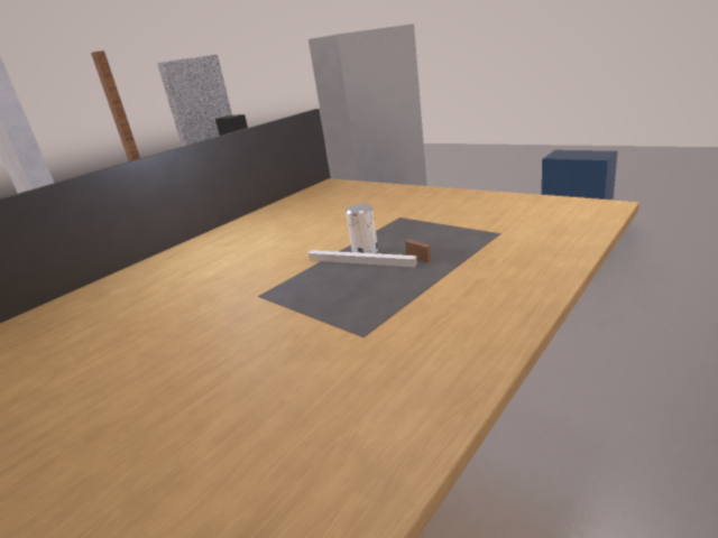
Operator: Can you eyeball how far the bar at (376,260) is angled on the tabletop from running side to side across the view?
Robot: 24°.
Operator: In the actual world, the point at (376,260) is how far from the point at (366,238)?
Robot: 6.6 centimeters.
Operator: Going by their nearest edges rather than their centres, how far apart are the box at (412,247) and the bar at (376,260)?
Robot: 1.7 centimeters.
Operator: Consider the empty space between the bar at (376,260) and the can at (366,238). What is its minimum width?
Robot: 1.2 centimeters.
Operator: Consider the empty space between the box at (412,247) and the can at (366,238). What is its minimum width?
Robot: 8.2 centimeters.
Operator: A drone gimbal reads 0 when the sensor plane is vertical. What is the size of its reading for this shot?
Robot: 25°.
